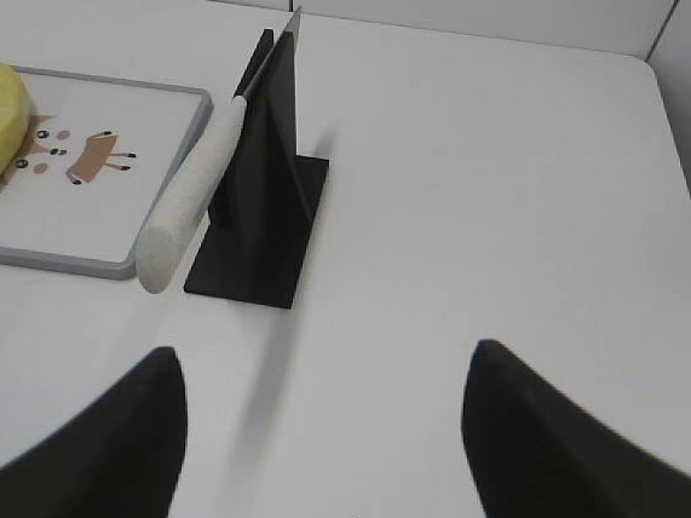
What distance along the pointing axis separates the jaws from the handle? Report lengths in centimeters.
The forward distance from the fingertips along the gripper's pointing direction to the handle is 14.8 cm.
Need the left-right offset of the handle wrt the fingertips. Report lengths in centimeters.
Relative to the jaws, the side-to-side position of the handle is 6.9 cm to the left.
